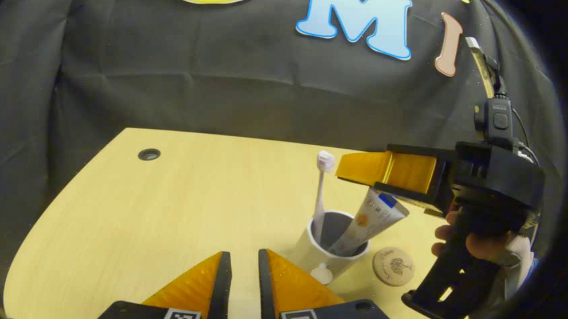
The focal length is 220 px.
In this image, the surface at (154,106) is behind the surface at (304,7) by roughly 5in.
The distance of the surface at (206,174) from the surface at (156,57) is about 19in.
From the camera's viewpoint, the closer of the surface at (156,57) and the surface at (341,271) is the surface at (341,271).
